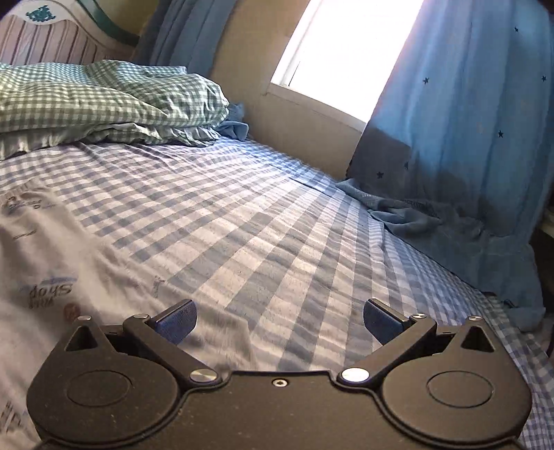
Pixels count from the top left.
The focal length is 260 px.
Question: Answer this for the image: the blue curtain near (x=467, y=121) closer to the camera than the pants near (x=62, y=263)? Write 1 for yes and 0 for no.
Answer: 0

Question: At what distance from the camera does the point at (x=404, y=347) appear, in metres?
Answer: 0.067 metres

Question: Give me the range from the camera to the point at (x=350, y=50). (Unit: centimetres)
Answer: 93.1 centimetres

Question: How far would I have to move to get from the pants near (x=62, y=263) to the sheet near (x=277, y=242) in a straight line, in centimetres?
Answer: 28.6 centimetres

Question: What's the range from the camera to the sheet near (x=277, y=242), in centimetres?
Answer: 38.1 centimetres

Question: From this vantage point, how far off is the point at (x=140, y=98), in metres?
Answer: 0.505 metres

